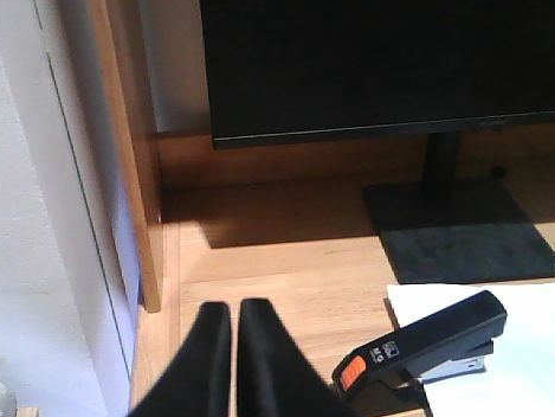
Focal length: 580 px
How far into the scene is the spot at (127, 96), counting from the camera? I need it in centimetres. 46.6 centimeters.
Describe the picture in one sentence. A black stapler rests partly on white paper on a wooden desk, in front of a monitor on a black stand, with dark gripper fingers at the bottom edge.
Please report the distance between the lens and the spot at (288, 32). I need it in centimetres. 49.7 centimeters.
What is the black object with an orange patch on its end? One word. Stapler
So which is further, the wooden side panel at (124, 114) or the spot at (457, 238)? The spot at (457, 238).
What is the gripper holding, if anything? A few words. Nothing, it's empty
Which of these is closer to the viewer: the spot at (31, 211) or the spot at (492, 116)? The spot at (31, 211).
